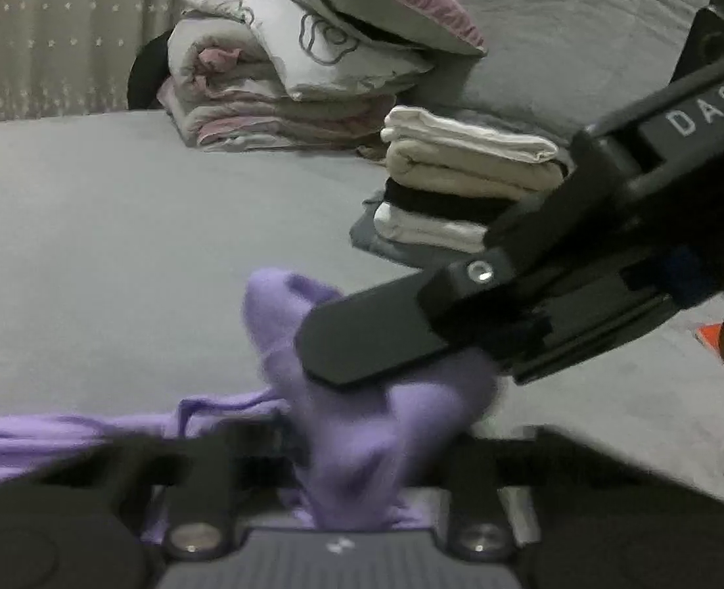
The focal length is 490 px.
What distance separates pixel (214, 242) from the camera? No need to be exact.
50 cm

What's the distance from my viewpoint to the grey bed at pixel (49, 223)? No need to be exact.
48 cm

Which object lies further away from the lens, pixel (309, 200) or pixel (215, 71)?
pixel (215, 71)

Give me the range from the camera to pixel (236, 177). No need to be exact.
76 cm

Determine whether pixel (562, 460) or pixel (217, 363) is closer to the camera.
pixel (562, 460)

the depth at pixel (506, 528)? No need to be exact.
6 cm

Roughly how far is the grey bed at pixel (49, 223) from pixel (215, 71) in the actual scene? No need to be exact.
58 cm

